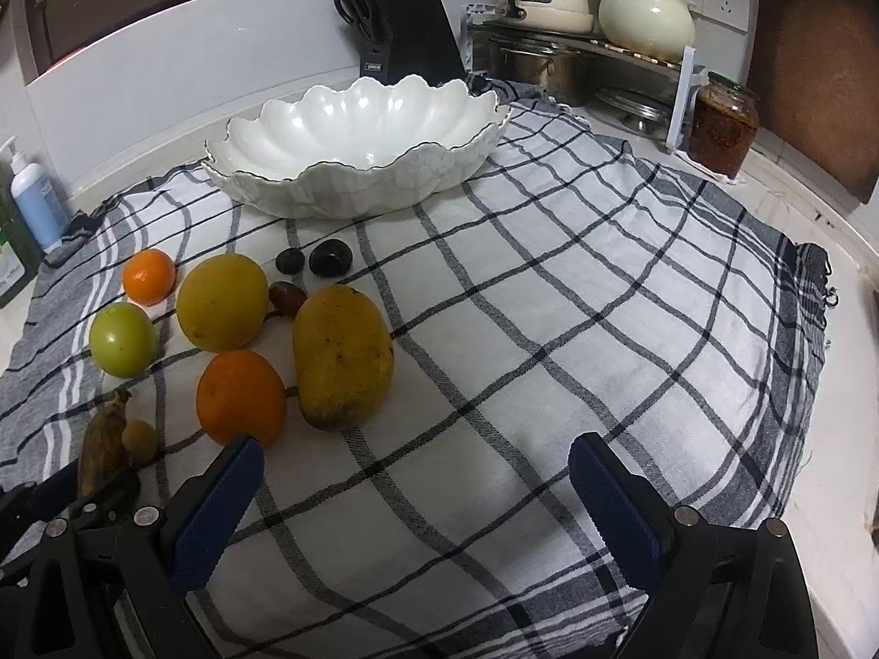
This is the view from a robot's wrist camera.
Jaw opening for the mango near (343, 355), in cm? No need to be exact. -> 5 centimeters or so.
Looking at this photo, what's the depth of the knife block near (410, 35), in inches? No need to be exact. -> Somewhere near 17 inches.
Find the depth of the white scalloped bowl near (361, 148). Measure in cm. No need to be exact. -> Roughly 39 centimeters.
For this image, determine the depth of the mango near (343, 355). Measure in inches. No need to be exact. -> The mango near (343, 355) sits about 7 inches away.
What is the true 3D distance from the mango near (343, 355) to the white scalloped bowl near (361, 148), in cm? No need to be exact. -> Somewhere around 31 centimeters.
